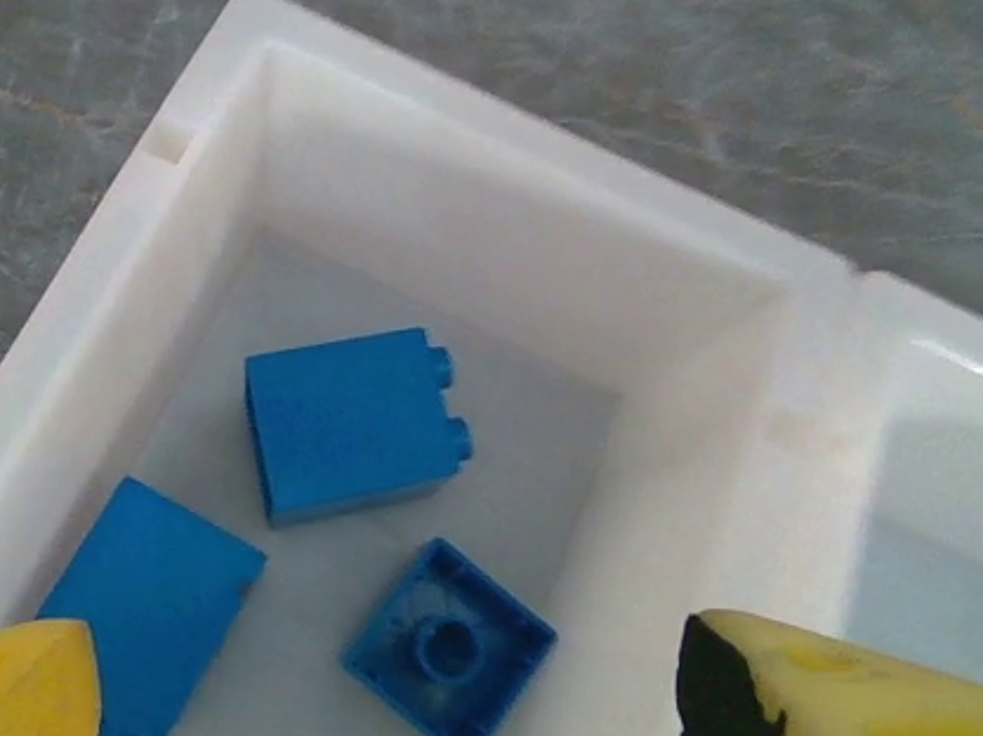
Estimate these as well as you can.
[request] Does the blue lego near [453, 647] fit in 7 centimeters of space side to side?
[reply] Yes.
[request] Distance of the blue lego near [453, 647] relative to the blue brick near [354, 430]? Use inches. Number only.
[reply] 2.0
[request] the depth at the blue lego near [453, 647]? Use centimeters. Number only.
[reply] 19.0
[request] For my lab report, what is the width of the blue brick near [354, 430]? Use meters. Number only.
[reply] 0.039
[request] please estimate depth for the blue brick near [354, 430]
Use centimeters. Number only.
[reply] 18.5
